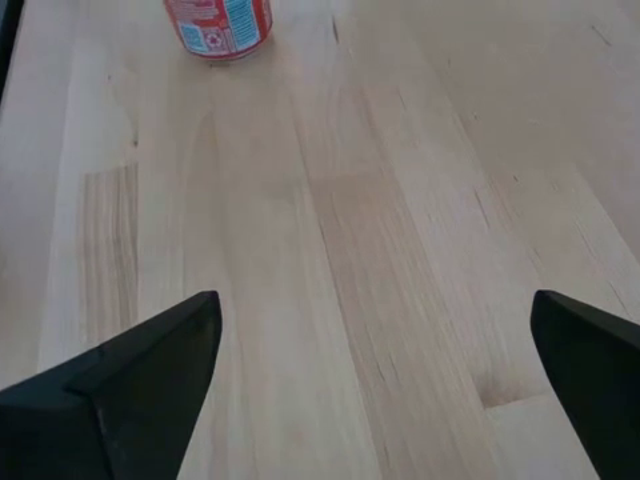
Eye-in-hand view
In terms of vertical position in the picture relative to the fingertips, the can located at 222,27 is further up.
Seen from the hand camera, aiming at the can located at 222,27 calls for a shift up.
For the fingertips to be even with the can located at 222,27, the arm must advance 8.2 in.
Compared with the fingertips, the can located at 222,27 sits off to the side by 3.3 in left.
